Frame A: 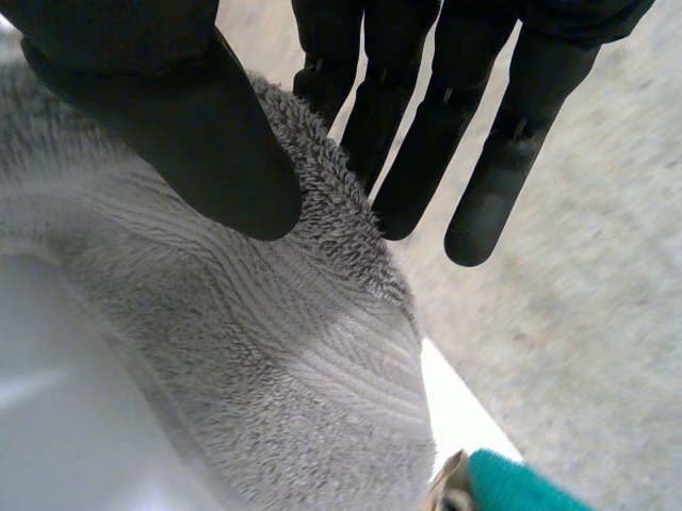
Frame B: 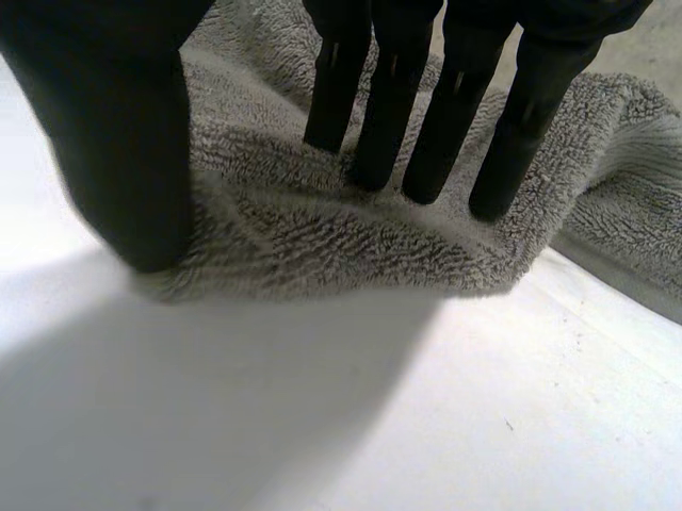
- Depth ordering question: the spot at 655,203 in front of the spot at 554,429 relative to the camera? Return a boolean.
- False
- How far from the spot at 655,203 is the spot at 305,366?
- 0.208 m.
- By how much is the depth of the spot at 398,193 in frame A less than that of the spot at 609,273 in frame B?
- 0.097 m.
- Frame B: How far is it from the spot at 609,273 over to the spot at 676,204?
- 0.046 m.
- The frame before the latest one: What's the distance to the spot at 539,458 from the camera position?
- 0.580 m.
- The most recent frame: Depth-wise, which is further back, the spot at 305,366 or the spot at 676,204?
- The spot at 676,204.
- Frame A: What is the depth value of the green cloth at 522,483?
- 0.310 m.
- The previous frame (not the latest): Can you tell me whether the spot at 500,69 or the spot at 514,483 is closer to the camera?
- The spot at 514,483.
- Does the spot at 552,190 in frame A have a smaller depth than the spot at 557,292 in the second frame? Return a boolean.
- False
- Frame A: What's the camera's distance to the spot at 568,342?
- 0.547 m.
